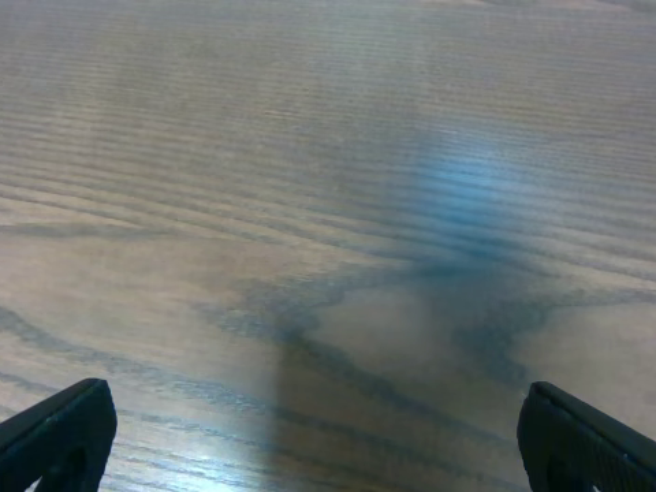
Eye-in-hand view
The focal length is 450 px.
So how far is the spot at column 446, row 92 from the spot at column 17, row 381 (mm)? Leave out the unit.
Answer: 262
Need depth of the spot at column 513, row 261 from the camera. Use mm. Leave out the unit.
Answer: 210
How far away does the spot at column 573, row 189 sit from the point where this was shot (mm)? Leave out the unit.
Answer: 224
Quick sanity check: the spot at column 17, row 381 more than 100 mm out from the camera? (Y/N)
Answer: Y
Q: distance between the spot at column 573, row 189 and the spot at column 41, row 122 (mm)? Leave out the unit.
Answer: 297
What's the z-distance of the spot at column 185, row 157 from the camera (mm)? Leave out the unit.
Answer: 241
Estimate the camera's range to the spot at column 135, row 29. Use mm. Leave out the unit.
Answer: 283
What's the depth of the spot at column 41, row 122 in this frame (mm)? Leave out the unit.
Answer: 255
